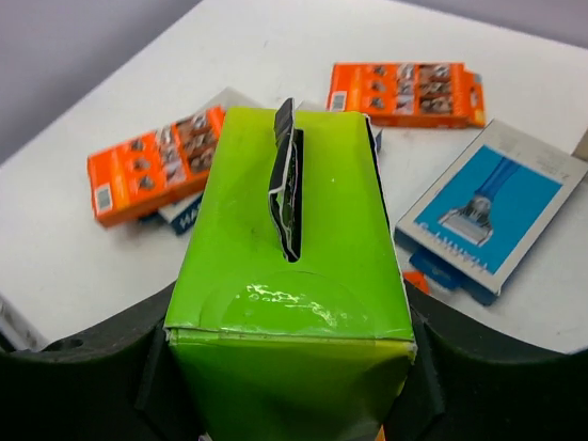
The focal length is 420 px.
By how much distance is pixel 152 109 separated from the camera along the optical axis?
0.620 metres

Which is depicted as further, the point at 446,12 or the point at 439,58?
the point at 446,12

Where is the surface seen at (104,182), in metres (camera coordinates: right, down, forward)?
(-0.217, -0.044, 0.476)

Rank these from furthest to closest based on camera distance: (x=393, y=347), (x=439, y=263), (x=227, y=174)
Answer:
(x=439, y=263) > (x=227, y=174) > (x=393, y=347)

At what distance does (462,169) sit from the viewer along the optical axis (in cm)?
45.1

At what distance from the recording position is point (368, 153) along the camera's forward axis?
0.415 ft

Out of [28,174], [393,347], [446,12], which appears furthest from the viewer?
[446,12]

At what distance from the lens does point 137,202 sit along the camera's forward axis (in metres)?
0.455

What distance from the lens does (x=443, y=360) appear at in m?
0.070

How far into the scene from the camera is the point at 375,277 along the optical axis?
0.304ft

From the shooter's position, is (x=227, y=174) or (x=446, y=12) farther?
(x=446, y=12)

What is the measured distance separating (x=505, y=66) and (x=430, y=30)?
0.422 ft

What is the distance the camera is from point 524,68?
560 mm

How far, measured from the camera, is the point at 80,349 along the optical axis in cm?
7.0

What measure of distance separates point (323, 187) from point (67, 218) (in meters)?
0.514

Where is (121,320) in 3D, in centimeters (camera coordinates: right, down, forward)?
(-3.7, 2.2, 9.1)

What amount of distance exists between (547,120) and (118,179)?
52.0 centimetres

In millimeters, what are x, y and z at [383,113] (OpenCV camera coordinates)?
(112, -133, 519)

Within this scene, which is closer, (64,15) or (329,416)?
(329,416)

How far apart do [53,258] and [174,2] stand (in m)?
0.529

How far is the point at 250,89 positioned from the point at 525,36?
15.98 inches

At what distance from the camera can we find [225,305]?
0.086 metres

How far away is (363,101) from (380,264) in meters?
0.473
